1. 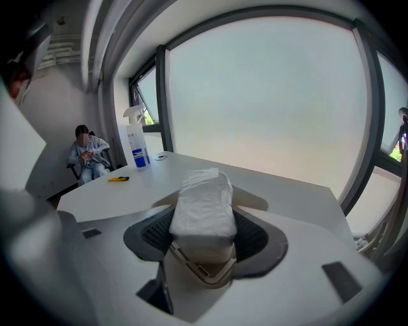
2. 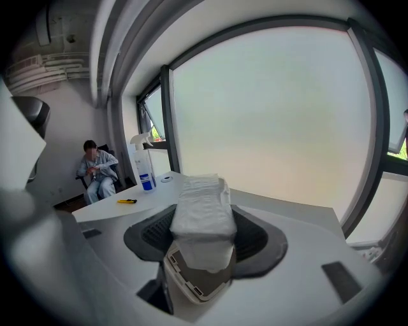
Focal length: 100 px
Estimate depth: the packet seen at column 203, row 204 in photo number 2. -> 0.080 m.
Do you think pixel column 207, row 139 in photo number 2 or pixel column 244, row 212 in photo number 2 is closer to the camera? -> Pretty sure it's pixel column 244, row 212 in photo number 2.
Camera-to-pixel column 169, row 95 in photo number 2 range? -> It's 0.853 m away.
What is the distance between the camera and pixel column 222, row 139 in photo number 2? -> 0.713 m.
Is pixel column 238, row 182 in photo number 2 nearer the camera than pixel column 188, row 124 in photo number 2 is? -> yes
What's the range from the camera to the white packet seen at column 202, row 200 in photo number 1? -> The depth is 0.084 m.
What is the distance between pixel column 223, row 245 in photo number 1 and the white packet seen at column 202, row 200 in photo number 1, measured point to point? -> That's roughly 0.044 m.
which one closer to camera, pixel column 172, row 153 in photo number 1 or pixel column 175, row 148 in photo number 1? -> Pixel column 172, row 153 in photo number 1 is nearer the lens.
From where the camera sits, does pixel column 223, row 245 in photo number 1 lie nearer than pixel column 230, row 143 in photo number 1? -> yes
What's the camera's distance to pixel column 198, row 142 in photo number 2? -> It's roughly 0.855 m from the lens.
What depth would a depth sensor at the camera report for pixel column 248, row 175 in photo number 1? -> I'd estimate 0.287 m.
